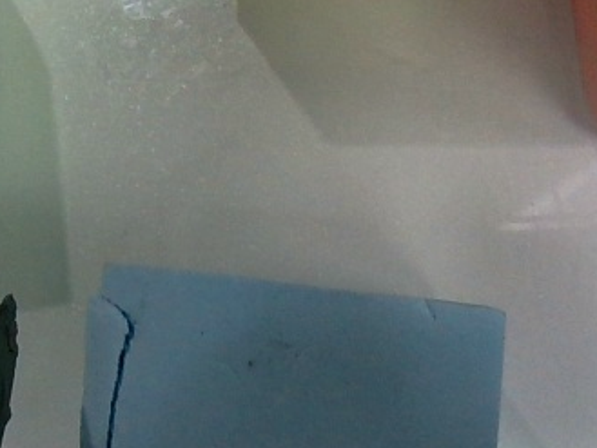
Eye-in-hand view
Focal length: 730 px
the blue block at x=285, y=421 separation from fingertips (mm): 15
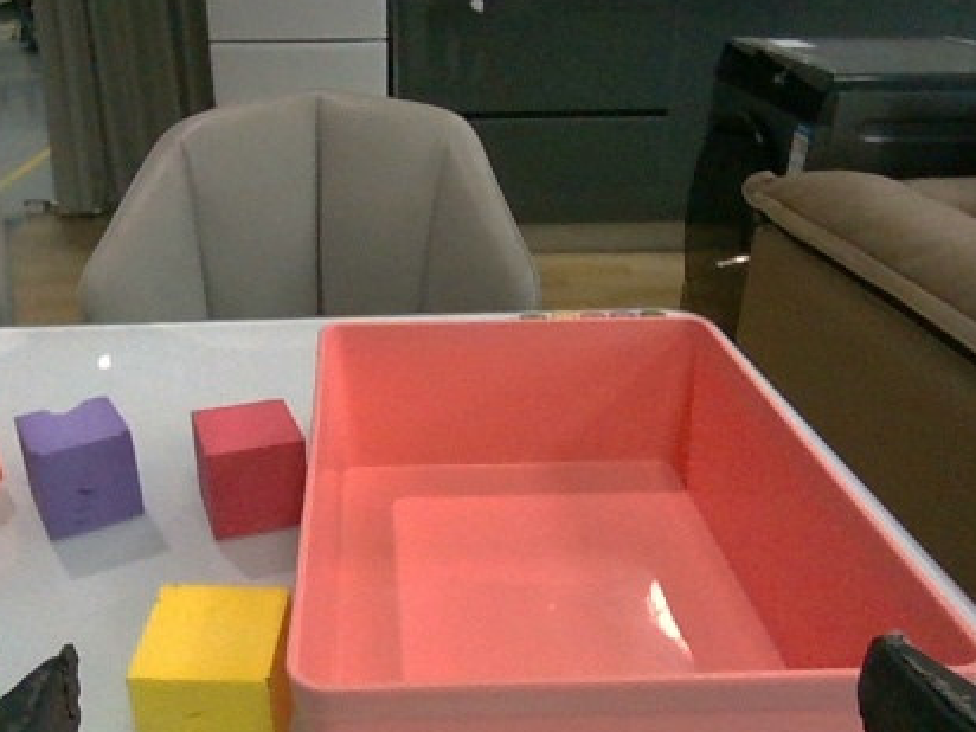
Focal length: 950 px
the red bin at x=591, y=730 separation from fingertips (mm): 252
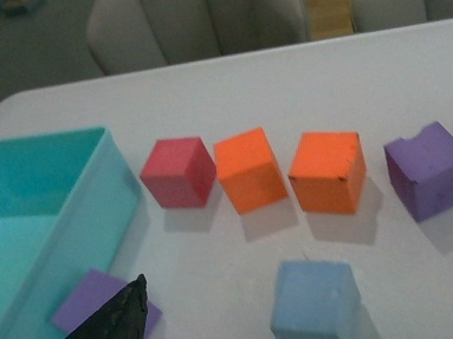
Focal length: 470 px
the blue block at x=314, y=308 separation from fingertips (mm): 273
